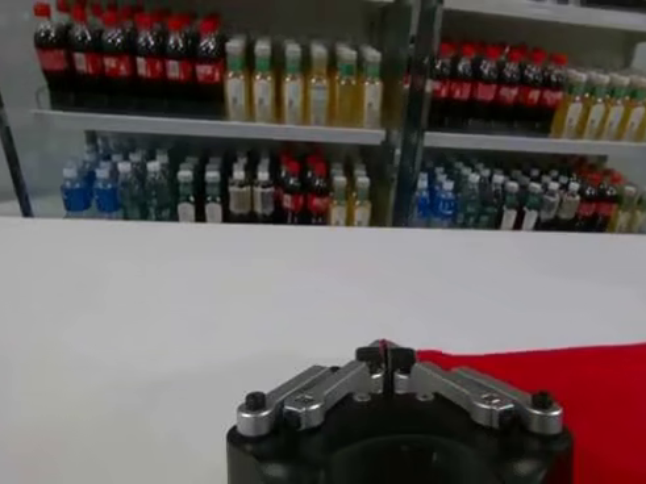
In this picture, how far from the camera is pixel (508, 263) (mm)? 422
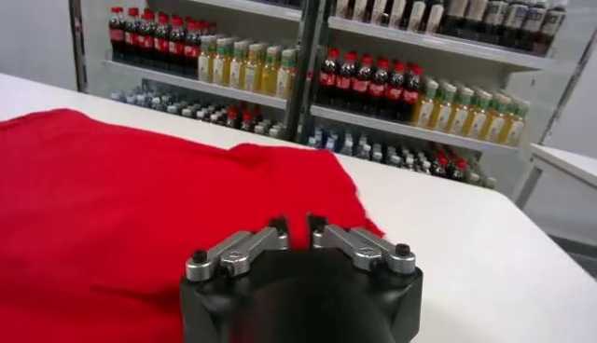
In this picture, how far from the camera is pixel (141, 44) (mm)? 1365
